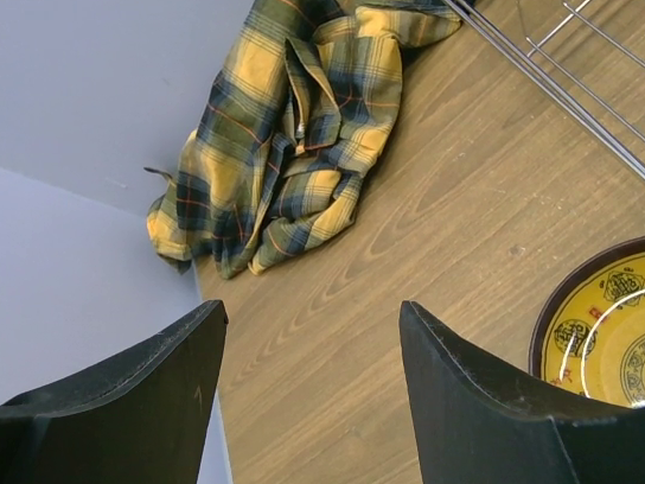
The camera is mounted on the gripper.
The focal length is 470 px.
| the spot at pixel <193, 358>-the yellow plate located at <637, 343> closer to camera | the spot at pixel <193, 358> |
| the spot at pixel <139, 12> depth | 53 centimeters |
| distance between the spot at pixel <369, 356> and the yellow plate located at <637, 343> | 20 centimeters |
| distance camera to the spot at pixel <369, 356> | 39 centimeters |
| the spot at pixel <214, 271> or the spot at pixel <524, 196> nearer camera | the spot at pixel <524, 196> |
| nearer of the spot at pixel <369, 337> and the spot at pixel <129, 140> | the spot at pixel <369, 337> |
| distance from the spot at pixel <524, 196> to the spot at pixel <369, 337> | 17 centimeters |
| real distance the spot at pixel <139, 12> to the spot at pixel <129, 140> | 17 centimeters |
